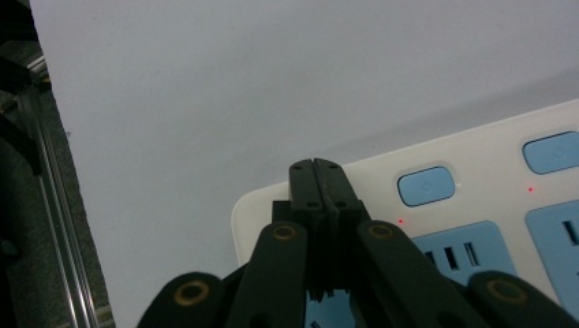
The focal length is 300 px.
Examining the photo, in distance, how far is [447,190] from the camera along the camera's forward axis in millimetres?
102

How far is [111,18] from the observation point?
0.192 meters

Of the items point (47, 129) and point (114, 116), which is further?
point (47, 129)

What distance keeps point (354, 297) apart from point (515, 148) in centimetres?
7.5

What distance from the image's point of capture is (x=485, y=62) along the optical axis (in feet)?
0.443

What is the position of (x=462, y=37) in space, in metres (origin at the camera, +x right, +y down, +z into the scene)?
(0.082, -0.060, 0.139)

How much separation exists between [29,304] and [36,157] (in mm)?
518

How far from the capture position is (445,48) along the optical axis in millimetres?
140

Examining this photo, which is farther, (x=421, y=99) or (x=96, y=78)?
(x=96, y=78)

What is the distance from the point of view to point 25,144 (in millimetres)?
1103

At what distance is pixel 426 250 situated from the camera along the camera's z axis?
0.100 metres

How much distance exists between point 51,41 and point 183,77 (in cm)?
11.2

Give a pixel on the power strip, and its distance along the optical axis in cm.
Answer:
[478,205], 9.9 cm

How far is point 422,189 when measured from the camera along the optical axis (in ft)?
0.340

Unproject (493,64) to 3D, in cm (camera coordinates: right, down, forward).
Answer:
(9.3, -4.5, 13.4)

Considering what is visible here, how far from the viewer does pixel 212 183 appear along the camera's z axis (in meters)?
0.155

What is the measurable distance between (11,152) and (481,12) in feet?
5.086

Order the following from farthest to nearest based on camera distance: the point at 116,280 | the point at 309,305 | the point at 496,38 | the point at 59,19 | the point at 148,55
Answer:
1. the point at 59,19
2. the point at 148,55
3. the point at 116,280
4. the point at 496,38
5. the point at 309,305
